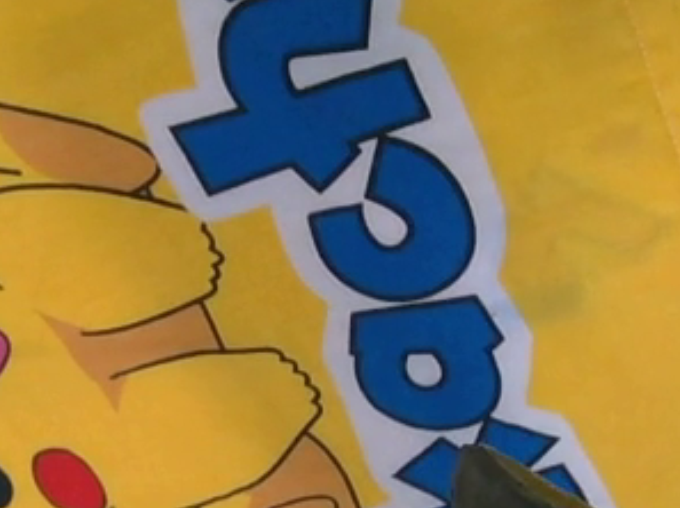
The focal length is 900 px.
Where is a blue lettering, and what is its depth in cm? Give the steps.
Position in the image: (285, 127)
Opposite edges: (249, 0), (327, 186)
Size in the image = √((327 - 249)² + (186 - 0)²) = 202 px
True size ≈ 5.1 cm
Depth = focal length · true size / size in the image = 900 · 5.1 / 202 = 22.7 cm
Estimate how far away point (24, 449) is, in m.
0.35
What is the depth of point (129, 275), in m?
0.28
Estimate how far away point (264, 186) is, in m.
0.24
